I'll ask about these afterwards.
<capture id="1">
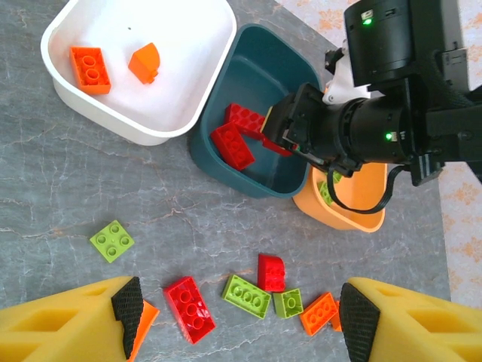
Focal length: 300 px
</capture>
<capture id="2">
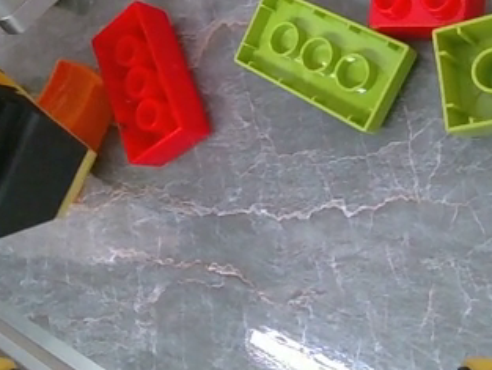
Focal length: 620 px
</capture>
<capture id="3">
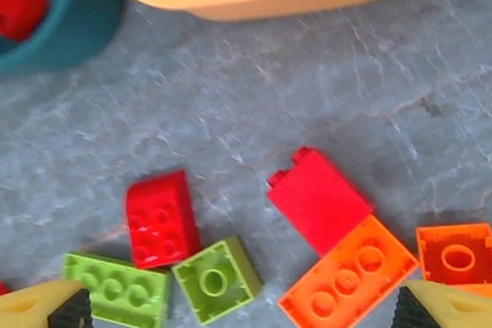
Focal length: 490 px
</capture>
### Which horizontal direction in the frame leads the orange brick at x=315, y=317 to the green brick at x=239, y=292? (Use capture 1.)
left

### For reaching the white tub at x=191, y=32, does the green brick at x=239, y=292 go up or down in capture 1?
up

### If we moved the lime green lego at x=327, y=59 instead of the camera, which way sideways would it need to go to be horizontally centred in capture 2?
left

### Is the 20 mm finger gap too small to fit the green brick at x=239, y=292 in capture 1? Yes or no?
yes

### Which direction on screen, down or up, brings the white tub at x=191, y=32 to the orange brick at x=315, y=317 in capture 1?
down

